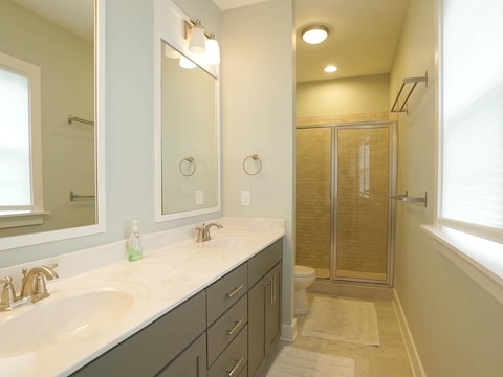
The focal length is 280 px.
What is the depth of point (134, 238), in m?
1.36
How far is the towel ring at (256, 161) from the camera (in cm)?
226.4
